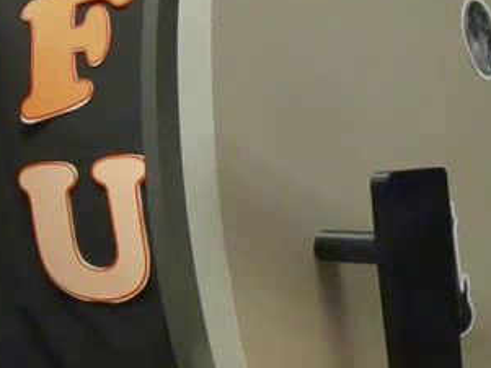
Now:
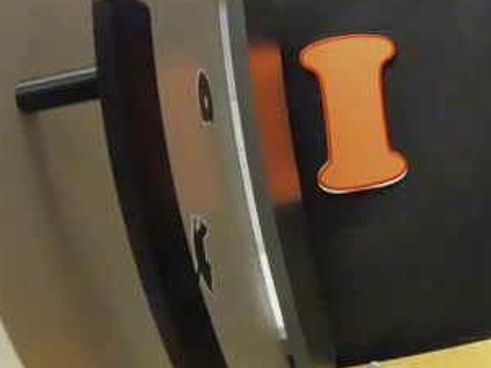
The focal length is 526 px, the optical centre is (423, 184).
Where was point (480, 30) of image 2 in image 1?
out of view
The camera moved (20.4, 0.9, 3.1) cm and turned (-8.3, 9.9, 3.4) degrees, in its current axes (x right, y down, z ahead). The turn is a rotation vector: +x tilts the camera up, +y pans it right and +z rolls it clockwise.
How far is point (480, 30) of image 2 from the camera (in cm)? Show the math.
In image 1: out of view, so can't triangulate
Depth by eye ≈ 107.8 cm
